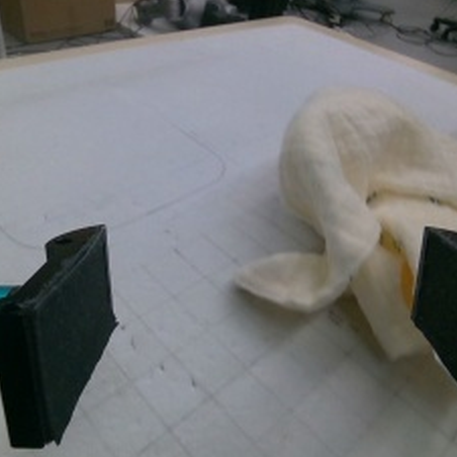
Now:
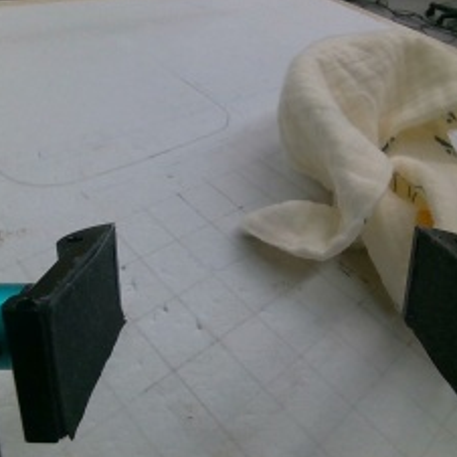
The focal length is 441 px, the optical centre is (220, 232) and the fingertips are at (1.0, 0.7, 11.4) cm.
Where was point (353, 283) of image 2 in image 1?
[343, 332]
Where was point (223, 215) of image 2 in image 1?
[217, 269]
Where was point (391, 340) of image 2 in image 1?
[379, 391]
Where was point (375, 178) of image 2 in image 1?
[364, 239]
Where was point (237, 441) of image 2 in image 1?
out of view
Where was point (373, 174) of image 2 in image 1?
[362, 235]
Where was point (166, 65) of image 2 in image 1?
[166, 117]
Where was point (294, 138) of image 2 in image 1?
[292, 185]
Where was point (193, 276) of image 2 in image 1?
[188, 332]
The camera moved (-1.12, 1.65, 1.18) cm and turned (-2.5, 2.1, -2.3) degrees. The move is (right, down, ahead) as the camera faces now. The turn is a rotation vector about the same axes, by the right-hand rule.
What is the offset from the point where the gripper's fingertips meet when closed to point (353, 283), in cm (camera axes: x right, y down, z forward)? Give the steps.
In image 1: (343, 332)
Lens distortion: small
Corrected for the turn = (343, 332) rotated by (2.5, -2.1, 2.3) degrees = (321, 316)
Parallax in y = 316 − 283 = 33 px
Pixels from centre = 316 − 232 = 84 px
Depth = (focal length × move down − pixels from centre × move ahead) / parallax = (441 × 1.65 − 84 × 1.18) / 33 = (727.65 − 99.12) / 33 = 628.53 / 33 = 19.0 cm
Right of the camera = (x − centre x) × depth / focal length = (353 − 220) × 19.0 / 441 = 5.7 cm
Down from the camera = (y − centre y) × depth / focal length = (283 − 232) × 19.0 / 441 = 2.2 cm
From the fingertips = (right, down, depth) − fingertips = (5.7, 2.2, 19.0) − (1.0, 0.7, 11.4) = (4.7, 1.5, 7.6) cm
Would closing now pinch that exact spot? no
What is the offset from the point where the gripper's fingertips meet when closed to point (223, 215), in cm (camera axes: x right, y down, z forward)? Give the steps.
In image 1: (217, 269)
Lens distortion: small
Corrected for the turn = (217, 269) rotated by (2.5, -2.1, 2.3) degrees = (200, 249)
Parallax in y = 249 − 215 = 34 px
Pixels from centre = 249 − 232 = 17 px
Depth = (focal length × move down − pixels from centre × move ahead) / parallax = (441 × 1.65 − 17 × 1.18) / 34 = (727.65 − 20.06) / 34 = 707.59 / 34 = 20.8 cm
Right of the camera = (x − centre x) × depth / focal length = (223 − 220) × 20.8 / 441 = 0.1 cm
Down from the camera = (y − centre y) × depth / focal length = (215 − 232) × 20.8 / 441 = -0.8 cm
From the fingertips = (right, down, depth) − fingertips = (0.1, -0.8, 20.8) − (1.0, 0.7, 11.4) = (-0.9, -1.5, 9.4) cm
Would closing now pinch that exact spot? no
